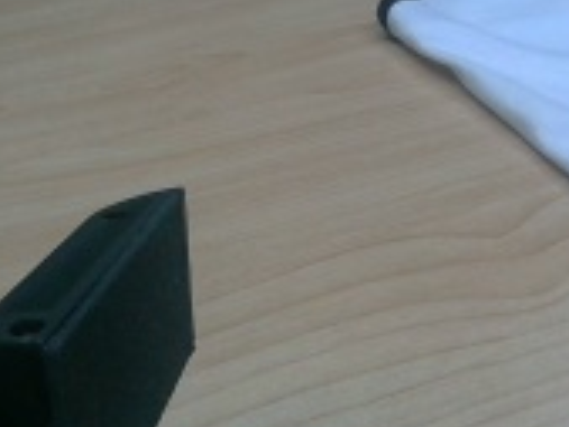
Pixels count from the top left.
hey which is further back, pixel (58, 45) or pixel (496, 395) pixel (58, 45)
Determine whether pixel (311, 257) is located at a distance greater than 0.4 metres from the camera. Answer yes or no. no
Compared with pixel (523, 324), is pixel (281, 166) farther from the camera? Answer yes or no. yes
